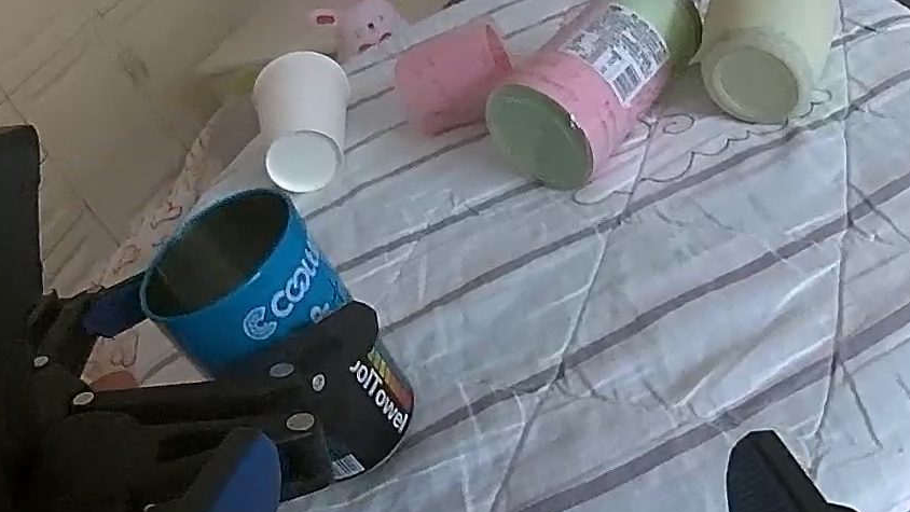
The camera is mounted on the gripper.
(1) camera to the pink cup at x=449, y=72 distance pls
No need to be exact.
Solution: 39 cm
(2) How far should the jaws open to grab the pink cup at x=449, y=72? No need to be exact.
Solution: 7 cm
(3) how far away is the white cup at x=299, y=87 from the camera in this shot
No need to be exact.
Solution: 43 cm
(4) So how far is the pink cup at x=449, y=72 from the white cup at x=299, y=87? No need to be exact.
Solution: 11 cm
